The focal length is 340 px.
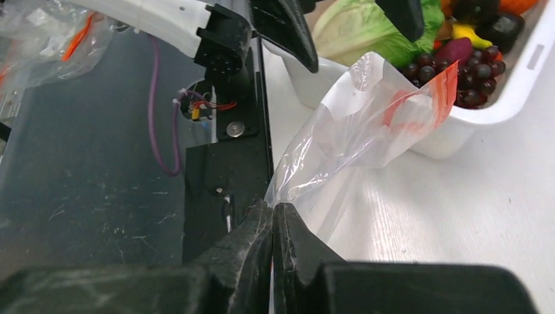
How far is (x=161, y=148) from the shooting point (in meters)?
0.577

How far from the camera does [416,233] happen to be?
42.9 centimetres

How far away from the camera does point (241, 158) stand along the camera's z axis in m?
0.533

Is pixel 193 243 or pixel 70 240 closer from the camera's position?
pixel 193 243

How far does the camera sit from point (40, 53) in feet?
2.513

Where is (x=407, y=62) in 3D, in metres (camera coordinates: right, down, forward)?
(0.179, -0.129, 0.461)

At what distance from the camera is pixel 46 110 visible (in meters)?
0.682

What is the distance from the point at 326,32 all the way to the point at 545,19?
0.810ft

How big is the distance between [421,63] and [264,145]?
0.253 metres

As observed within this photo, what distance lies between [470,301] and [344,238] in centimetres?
43.0

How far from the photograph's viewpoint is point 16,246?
21.24 inches

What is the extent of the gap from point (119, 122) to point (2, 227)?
0.259 metres

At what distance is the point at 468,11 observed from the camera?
483mm

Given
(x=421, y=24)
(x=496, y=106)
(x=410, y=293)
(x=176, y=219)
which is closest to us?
(x=410, y=293)

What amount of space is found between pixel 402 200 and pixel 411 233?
4.7 cm

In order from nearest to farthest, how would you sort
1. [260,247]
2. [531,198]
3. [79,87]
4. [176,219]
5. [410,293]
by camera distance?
[410,293] → [260,247] → [531,198] → [176,219] → [79,87]

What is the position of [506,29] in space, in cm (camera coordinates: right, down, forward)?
(33.1, -18.5, 48.4)

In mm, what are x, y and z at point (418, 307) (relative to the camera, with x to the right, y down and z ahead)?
(13, 14, 31)

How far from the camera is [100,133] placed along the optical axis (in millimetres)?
621

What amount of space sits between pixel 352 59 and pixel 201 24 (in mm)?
208

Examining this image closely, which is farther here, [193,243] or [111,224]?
[111,224]

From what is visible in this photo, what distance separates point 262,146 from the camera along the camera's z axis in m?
0.534

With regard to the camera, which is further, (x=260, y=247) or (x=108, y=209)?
(x=108, y=209)
